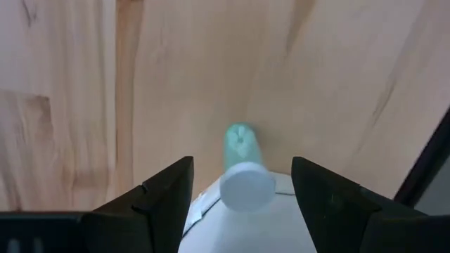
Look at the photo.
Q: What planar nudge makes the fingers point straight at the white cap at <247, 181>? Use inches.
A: right: 0.1 inches, then down: 0.6 inches
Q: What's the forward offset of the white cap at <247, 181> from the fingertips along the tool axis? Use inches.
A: 0.4 inches
